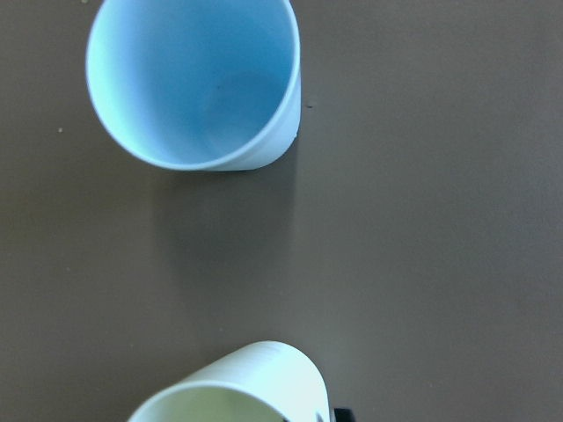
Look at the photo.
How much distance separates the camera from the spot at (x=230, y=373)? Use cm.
about 15.6 centimetres

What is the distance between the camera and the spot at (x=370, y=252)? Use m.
about 0.206 metres

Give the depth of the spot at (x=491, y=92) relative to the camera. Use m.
about 0.199 metres

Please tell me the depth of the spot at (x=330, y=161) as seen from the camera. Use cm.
about 21.1 centimetres

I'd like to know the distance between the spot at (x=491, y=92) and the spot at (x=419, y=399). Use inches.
about 6.1 inches

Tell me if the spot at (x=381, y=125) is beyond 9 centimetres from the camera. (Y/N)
Y

